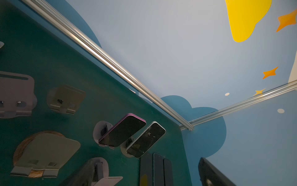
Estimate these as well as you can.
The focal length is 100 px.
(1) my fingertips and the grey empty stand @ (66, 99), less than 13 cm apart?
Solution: No.
